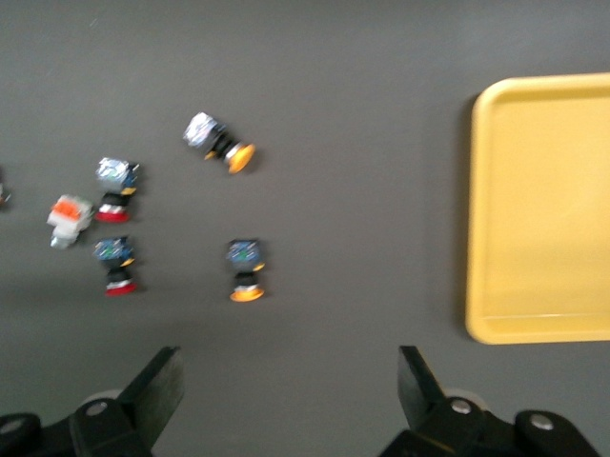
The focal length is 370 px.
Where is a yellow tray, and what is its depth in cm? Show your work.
Location: (538, 243)
Opposite edges: (538, 77), (538, 342)
Apparent size = 342 − 77 = 265 px
Real size ≈ 33.4 cm
Distance from the camera = focal length × real size / apparent size = 370 × 33.4 / 265 = 46.6 cm
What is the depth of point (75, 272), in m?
0.516
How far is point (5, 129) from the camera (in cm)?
47.9
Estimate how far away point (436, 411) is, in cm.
10.6
